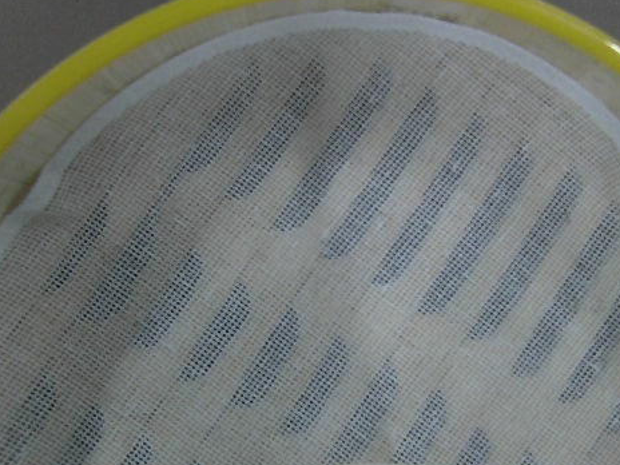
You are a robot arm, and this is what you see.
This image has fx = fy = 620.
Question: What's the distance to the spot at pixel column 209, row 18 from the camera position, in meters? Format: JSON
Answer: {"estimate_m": 0.139}

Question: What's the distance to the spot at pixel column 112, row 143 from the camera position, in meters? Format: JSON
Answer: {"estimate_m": 0.163}

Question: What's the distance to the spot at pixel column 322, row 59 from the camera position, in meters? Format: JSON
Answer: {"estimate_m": 0.163}

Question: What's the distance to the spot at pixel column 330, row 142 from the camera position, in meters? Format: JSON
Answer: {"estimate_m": 0.171}

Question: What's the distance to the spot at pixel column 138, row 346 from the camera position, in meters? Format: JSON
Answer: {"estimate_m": 0.167}

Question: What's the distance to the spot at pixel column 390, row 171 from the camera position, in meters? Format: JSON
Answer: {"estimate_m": 0.171}

